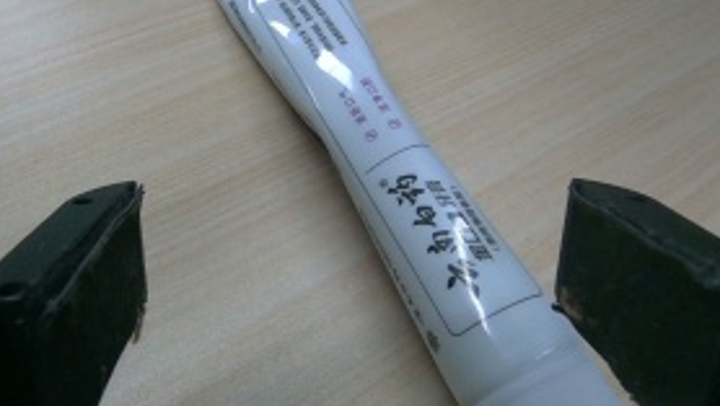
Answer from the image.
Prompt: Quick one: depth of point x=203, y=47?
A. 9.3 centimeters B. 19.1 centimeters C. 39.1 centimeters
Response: B

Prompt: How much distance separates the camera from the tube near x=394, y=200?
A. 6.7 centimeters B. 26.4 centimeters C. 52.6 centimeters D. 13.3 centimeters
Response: D

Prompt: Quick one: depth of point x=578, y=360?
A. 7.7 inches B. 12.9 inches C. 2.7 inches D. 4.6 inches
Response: D

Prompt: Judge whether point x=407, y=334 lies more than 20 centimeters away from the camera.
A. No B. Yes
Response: A

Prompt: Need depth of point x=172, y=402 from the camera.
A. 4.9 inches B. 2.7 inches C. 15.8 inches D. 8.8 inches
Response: A

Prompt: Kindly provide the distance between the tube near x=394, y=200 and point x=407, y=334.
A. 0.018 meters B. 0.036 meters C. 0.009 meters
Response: B

